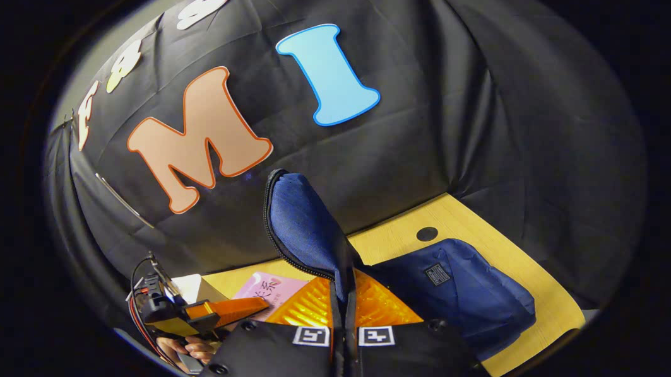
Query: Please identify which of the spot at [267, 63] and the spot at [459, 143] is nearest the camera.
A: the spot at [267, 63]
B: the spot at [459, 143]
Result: A
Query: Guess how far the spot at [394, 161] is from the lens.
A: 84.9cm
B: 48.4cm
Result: B
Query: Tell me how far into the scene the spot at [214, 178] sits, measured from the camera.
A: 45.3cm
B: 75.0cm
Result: A
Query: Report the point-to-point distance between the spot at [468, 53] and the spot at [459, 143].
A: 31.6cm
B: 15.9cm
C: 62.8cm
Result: A
